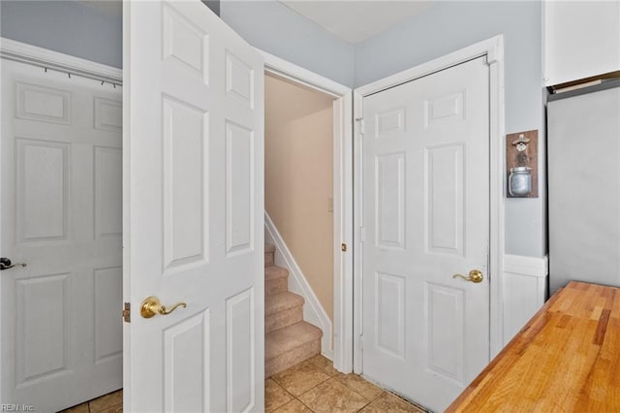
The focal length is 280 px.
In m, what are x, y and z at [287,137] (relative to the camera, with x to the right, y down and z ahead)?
(-0.23, -0.70, 2.85)

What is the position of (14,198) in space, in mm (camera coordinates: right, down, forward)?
(-1666, -46, 1592)

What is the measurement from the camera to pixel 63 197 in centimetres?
174

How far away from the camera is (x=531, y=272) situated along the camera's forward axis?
53.5 inches

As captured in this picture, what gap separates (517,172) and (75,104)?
2.55m

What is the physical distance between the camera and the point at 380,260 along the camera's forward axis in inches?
77.6

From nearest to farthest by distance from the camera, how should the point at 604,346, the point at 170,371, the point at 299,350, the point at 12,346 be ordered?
the point at 604,346 → the point at 170,371 → the point at 12,346 → the point at 299,350

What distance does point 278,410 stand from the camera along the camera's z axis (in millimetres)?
1733

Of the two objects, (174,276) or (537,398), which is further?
(174,276)

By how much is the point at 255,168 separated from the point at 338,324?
1394 mm

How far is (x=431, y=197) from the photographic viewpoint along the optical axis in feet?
5.61

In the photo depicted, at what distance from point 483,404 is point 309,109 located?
7.84 feet

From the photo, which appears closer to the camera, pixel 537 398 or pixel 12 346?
pixel 537 398

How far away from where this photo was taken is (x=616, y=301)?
1006 mm

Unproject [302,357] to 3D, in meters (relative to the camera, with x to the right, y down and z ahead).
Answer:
(-0.06, 1.22, 2.29)

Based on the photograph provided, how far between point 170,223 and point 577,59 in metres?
1.89

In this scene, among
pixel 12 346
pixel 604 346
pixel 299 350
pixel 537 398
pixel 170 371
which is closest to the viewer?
pixel 537 398

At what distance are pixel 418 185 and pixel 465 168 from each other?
276 mm

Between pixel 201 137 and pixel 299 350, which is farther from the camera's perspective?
pixel 299 350

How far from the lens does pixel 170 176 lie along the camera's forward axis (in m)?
1.01

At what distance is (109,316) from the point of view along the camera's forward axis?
1909mm

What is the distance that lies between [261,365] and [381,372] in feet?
3.11

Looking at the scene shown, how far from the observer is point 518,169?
1.37 meters
